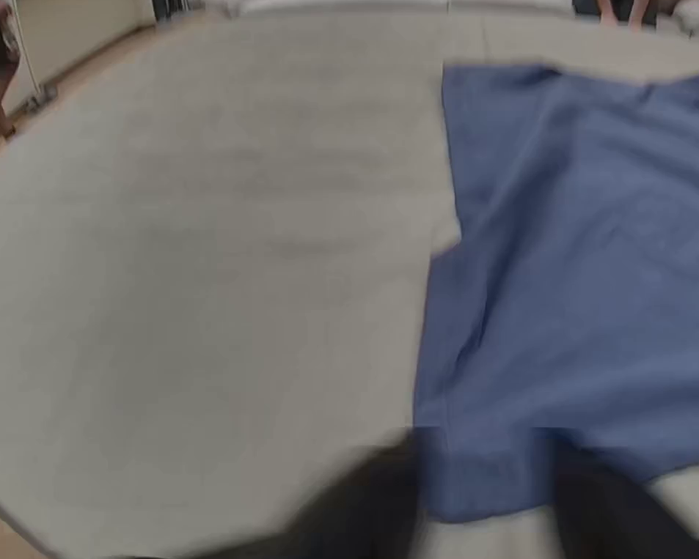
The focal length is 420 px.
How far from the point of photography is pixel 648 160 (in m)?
0.308

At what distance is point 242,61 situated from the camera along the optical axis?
26.06 inches

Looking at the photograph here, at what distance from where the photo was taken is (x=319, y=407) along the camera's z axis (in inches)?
8.89

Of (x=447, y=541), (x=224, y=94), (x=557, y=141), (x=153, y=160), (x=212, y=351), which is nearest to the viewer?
(x=447, y=541)

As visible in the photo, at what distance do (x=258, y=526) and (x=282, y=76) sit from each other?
561 millimetres

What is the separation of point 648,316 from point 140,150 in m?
0.554

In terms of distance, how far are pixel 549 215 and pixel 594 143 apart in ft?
0.429

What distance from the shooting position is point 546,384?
7.93 inches

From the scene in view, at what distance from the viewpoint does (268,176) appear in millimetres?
383

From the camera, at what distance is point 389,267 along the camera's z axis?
0.284 m

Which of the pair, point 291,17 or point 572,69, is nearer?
point 572,69

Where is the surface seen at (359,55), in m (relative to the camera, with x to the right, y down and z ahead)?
(-0.003, -0.345, 0.594)

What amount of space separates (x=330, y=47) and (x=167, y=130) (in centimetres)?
31.5

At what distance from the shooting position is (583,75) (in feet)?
1.459

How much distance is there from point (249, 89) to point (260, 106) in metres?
0.078

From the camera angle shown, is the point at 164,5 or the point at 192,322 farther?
the point at 164,5

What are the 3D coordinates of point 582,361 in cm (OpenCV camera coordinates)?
(12.7, 4.9, 20.4)

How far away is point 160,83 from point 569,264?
0.729 metres

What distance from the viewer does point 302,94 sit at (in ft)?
1.659

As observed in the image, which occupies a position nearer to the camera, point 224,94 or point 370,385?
point 370,385

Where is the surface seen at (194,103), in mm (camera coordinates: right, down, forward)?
(-235, -238, 550)

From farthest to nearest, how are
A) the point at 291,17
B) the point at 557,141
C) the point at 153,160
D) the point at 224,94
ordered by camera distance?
the point at 291,17
the point at 224,94
the point at 153,160
the point at 557,141

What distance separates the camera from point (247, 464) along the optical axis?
8.33 inches
